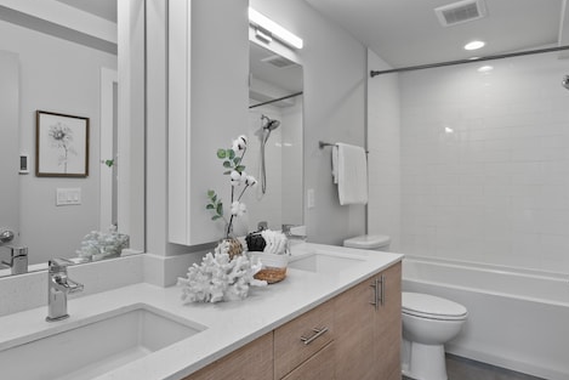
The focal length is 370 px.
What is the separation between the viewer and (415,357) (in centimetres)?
244

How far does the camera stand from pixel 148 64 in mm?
1417

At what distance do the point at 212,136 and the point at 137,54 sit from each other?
443 mm

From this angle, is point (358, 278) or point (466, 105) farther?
point (466, 105)

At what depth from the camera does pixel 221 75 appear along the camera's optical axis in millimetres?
1422

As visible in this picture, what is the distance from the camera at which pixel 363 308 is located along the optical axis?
1529 millimetres

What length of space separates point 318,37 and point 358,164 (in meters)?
0.97

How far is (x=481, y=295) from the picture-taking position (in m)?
2.64

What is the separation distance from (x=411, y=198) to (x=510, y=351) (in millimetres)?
1655

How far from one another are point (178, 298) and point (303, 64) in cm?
172

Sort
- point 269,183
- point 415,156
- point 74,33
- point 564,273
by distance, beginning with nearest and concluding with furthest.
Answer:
point 74,33, point 269,183, point 564,273, point 415,156

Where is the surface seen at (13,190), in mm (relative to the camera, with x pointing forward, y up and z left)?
(1104, 0, 828)

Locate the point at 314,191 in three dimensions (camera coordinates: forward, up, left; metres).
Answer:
(2.52, -0.01, -0.20)

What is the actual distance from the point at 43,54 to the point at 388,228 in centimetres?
317

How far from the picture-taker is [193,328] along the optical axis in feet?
3.35

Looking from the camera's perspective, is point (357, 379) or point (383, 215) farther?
point (383, 215)

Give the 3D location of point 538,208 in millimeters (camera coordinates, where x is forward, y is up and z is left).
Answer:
(3286, -155, -2187)

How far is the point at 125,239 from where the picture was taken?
4.57ft

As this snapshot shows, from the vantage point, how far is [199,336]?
908mm

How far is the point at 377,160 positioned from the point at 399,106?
0.82 metres

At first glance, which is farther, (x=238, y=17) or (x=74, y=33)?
(x=238, y=17)

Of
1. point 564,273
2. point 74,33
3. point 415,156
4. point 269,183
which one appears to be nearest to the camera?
point 74,33

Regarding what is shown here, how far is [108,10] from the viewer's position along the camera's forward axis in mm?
1315
